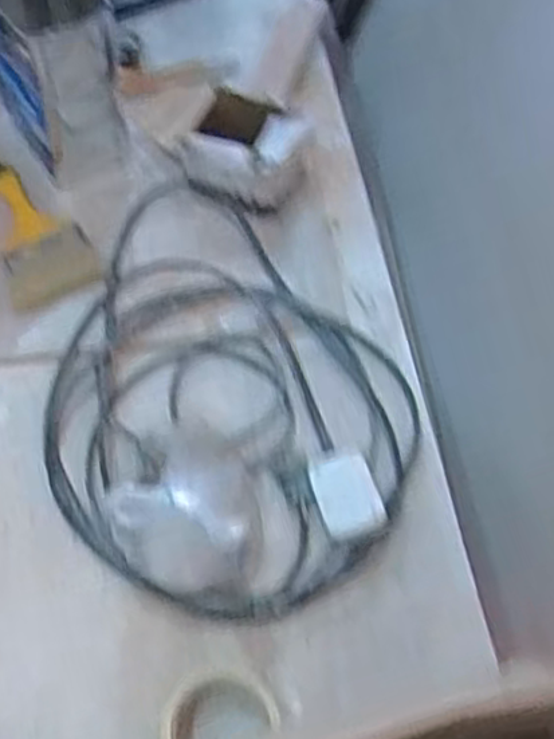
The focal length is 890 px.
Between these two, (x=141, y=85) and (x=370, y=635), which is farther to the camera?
(x=141, y=85)

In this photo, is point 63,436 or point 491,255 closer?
point 63,436

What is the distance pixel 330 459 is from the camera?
2.978ft

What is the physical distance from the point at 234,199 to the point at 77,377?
269 millimetres

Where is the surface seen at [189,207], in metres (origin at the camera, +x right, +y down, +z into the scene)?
(-0.102, -0.190, 1.019)

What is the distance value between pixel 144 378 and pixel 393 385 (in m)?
0.261

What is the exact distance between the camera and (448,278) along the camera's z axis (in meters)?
1.567

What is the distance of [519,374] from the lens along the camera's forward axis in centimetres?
149.9

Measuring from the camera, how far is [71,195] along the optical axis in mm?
1042

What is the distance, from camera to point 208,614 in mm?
836

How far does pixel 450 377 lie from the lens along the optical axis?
1.580 metres

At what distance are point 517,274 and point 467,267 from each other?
0.293ft

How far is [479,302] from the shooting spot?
1540mm

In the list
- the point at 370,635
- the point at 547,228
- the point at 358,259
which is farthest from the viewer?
the point at 547,228

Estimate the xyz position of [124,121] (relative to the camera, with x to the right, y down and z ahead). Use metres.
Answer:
(-0.184, -0.299, 1.035)

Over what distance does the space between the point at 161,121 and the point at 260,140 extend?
14.0cm

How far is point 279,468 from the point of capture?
901mm

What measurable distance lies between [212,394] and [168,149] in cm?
30.9

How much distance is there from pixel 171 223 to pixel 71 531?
14.37 inches

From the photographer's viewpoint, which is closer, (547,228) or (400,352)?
(400,352)

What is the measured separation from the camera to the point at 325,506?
0.882 m

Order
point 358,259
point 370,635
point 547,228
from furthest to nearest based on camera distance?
point 547,228, point 358,259, point 370,635

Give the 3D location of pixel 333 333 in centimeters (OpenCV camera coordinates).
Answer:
(6.0, -4.0, 96.3)
